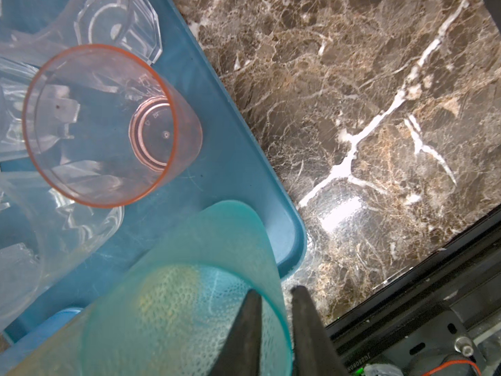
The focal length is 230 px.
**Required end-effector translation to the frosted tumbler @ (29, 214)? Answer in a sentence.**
Your fingertips get to the frosted tumbler @ (29, 214) if you move the hand 127 mm to the left, 16 mm up and 32 mm forward.

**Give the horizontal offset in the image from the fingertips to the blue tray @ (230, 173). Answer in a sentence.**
To be in line with the blue tray, the fingertips should slide 40 mm to the left.

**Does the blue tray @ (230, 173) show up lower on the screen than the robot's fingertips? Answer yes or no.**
No.

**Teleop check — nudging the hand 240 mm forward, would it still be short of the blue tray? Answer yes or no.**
No

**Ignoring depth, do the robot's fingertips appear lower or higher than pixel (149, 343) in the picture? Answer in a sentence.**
In the picture, the robot's fingertips appear higher than pixel (149, 343).

